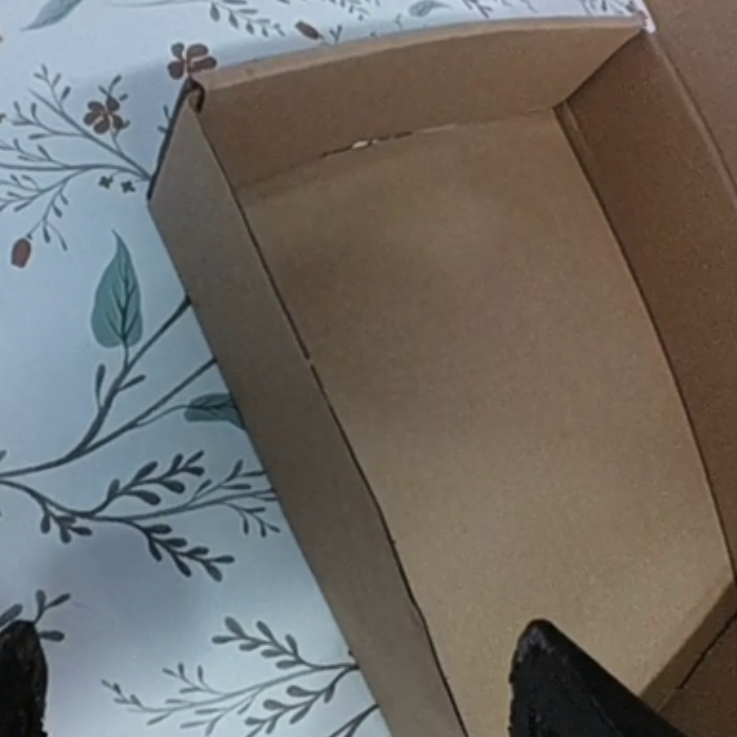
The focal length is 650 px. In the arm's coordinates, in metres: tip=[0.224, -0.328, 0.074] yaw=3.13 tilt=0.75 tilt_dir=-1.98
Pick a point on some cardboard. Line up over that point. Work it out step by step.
Cardboard: at (467, 248)
Spot straight below the gripper: (183, 593)
Error right in the image ≈ 0.095 m
Error up in the image ≈ 0.109 m
Image right, in the arm's axes = (cos(yaw), sin(yaw)) = (cos(3.13), sin(3.13)) = (-1.000, 0.012)
Image up, in the arm's axes = (-sin(yaw), cos(yaw)) = (-0.012, -1.000)
Move = error right × image right + error up × image up = 0.095 × (-1.000, 0.012) + 0.109 × (-0.012, -1.000) = (-0.096, -0.108) m
New position = tip + move = (0.224, -0.328) + (-0.096, -0.108) = (0.128, -0.436) m
Distance to move = √((-0.096)² + (-0.108)²) = 0.144 m
Lined up before moving (within 0.02 m)? 0.144 ≥ 0.02, so no
